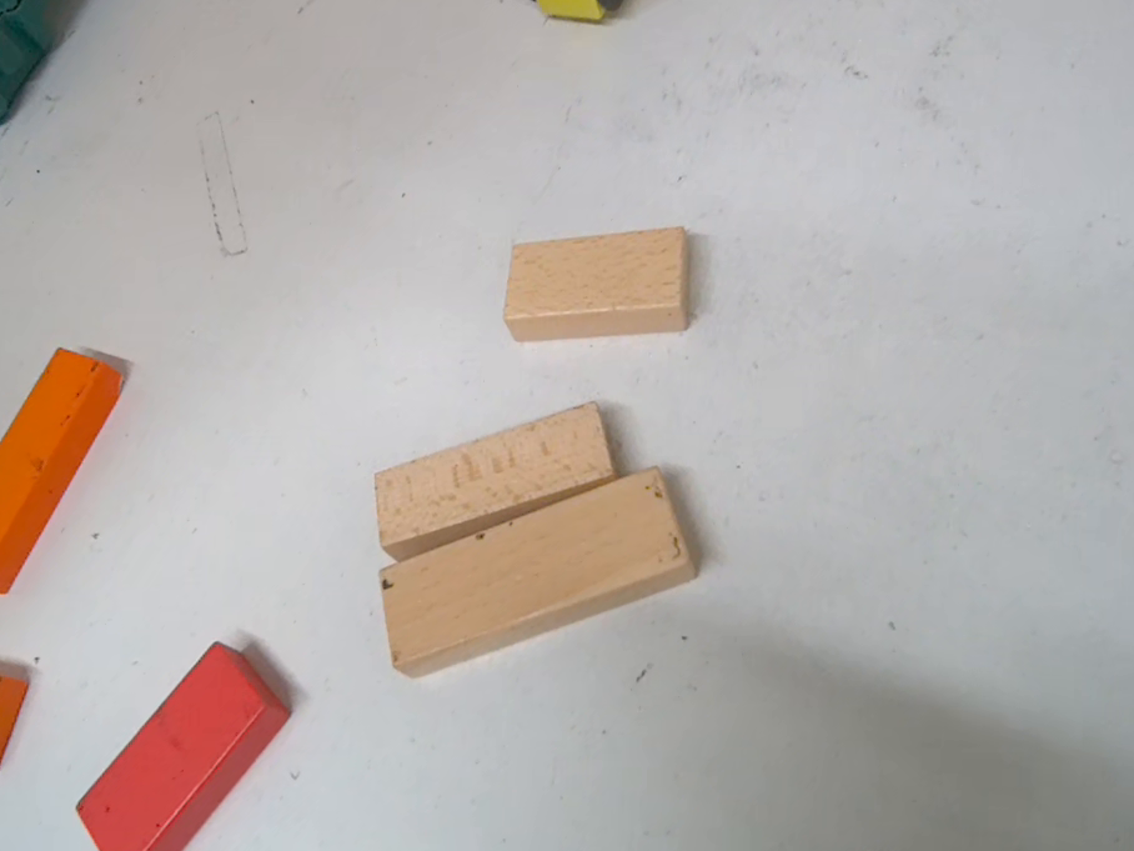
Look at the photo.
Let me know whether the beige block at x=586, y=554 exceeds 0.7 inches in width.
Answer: yes
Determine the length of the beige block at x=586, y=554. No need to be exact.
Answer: 4 inches
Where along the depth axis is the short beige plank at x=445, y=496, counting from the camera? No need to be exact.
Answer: 10 inches
